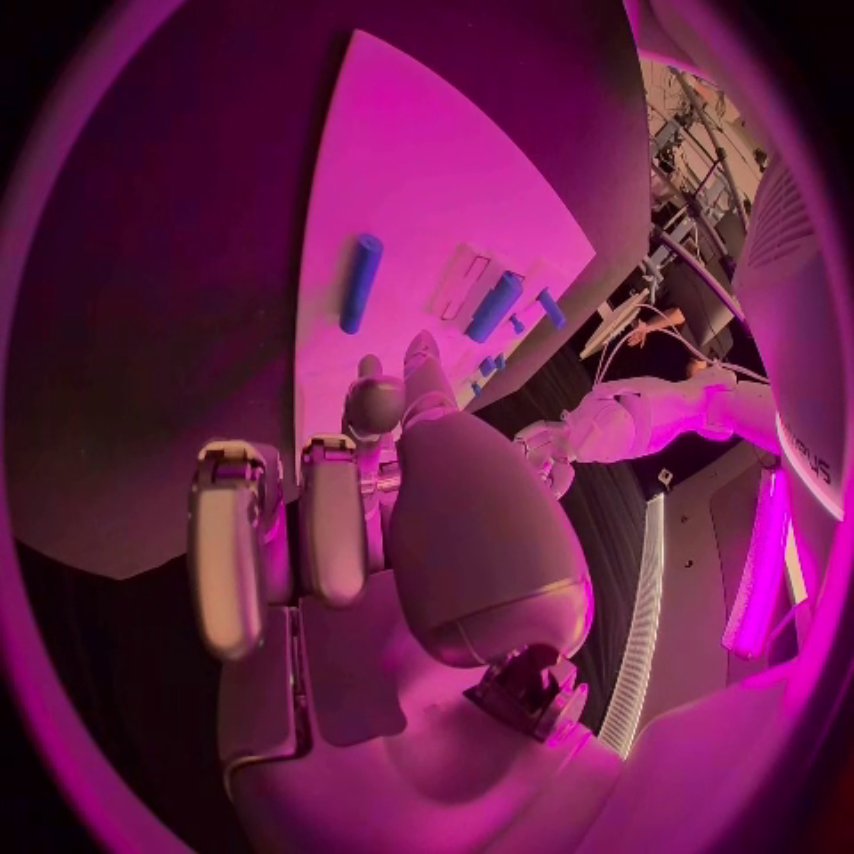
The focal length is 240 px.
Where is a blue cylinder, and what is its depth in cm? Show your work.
Position in the image: (362, 280)
Edges: (345, 331), (372, 235)
Size in pixels = sqrt((372 - 345)^2 + (331 - 235)^2) = 100 px
Actual size: about 4.8 cm
Depth = focal length * actual size / size in pixels = 240 * 4.8 / 100 = 11.5 cm
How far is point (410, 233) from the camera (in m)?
0.12
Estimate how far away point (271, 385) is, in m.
0.15
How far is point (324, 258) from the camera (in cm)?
10.7
